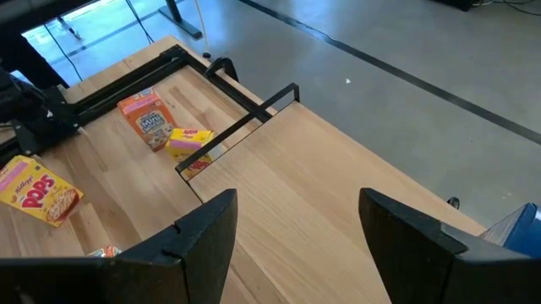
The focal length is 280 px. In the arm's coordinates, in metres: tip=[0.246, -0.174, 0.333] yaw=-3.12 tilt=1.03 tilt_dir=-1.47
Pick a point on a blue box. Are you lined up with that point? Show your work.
Blue box: pixel (517, 230)
Spot straight below the gripper: (312, 297)
Gap right in the picture ≈ 0.125 m
Gap up in the picture ≈ 0.012 m
Picture right, in the arm's axes = (cos(yaw), sin(yaw)) = (cos(-3.12), sin(-3.12)) = (-1.000, -0.022)
Picture up, in the arm's axes = (-sin(yaw), cos(yaw)) = (0.022, -1.000)
Move = gap right × picture right + gap up × picture up = 0.125 × (-1.000, -0.022) + 0.012 × (0.022, -1.000) = (-0.125, -0.015) m
Goal = tip + move = (0.246, -0.174) + (-0.125, -0.015) = (0.121, -0.189) m
Distance to move = √((-0.125)² + (-0.015)²) = 0.126 m
Lined up (within 0.02 m)? 0.126 ≥ 0.02, so no
